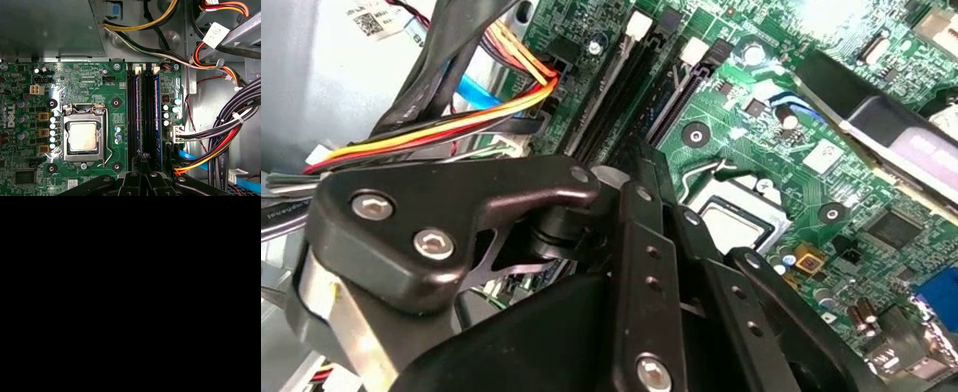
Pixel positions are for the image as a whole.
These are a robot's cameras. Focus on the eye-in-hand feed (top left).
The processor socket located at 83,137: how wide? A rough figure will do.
around 3 cm

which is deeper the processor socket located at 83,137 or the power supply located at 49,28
the processor socket

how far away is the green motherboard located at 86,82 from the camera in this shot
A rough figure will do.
around 19 cm

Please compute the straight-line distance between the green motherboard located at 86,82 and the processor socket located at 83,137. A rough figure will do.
around 6 cm

